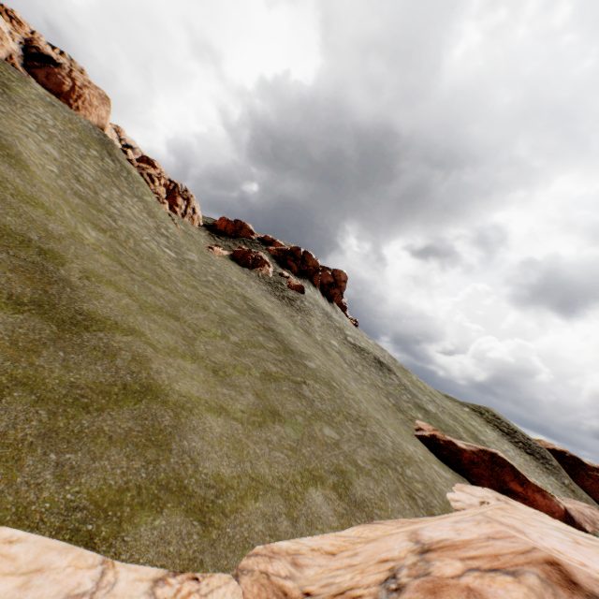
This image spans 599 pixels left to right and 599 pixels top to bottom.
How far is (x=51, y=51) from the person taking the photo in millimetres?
37812

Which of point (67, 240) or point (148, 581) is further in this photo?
point (67, 240)

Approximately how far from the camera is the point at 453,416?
41312mm

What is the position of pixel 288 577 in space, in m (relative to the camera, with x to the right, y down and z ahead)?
(-0.23, 6.00, 6.48)

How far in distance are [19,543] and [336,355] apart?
1142 inches

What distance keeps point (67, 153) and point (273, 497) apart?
91.9ft

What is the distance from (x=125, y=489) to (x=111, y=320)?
252 inches

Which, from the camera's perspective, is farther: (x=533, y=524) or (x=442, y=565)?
(x=533, y=524)

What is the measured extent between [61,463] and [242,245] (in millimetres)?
46338

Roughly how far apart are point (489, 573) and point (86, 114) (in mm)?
52252

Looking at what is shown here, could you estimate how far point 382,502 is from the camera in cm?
1227

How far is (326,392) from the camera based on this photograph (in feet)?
62.1

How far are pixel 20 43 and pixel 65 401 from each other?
50.9 m

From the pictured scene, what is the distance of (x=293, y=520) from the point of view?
8.73m

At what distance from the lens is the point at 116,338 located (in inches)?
404

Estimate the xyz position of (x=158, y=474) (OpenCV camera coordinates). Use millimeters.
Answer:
(-3424, 4244, 7281)

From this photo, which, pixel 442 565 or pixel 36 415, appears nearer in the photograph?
pixel 442 565

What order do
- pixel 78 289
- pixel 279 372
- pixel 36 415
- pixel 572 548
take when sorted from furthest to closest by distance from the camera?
1. pixel 279 372
2. pixel 78 289
3. pixel 36 415
4. pixel 572 548

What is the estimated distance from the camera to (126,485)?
661 centimetres

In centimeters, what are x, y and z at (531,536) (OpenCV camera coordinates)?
(455, 466, 588)

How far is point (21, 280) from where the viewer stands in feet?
31.7

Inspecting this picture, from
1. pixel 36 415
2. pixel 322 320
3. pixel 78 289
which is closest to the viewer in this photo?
pixel 36 415

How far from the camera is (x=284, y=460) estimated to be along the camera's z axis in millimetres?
11125
